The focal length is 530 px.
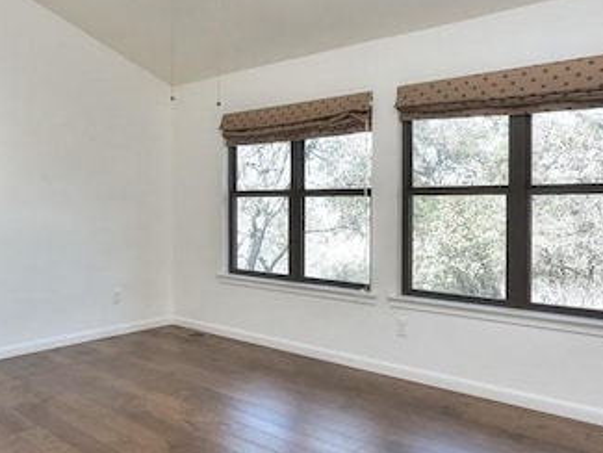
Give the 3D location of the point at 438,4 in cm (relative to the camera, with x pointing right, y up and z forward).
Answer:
(88, 145, 355)

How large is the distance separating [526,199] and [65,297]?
12.5ft

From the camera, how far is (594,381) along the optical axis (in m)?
3.24

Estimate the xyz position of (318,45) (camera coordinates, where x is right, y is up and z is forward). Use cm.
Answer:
(12, 145, 427)

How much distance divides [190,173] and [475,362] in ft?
10.6

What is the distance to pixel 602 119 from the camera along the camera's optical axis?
325cm

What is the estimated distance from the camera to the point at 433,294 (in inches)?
154

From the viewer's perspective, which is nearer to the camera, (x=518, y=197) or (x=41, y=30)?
(x=518, y=197)

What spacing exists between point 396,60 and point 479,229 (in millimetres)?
1371

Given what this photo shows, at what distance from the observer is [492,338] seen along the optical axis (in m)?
3.58

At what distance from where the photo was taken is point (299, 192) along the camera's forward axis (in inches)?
182

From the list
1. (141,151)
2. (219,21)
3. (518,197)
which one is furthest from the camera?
(141,151)

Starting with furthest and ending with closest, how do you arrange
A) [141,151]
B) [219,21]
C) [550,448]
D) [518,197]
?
1. [141,151]
2. [219,21]
3. [518,197]
4. [550,448]

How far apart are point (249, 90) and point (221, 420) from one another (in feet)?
9.79

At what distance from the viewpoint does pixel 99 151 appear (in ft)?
15.9

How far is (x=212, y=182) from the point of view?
17.0ft

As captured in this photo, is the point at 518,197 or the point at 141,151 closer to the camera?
the point at 518,197

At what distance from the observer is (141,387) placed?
363cm

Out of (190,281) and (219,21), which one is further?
(190,281)

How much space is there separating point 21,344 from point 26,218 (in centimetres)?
107

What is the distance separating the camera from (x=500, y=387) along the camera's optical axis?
11.7 feet

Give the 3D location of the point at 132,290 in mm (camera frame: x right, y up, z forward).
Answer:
(-1710, -641, 5178)

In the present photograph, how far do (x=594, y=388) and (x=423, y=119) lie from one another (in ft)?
6.54
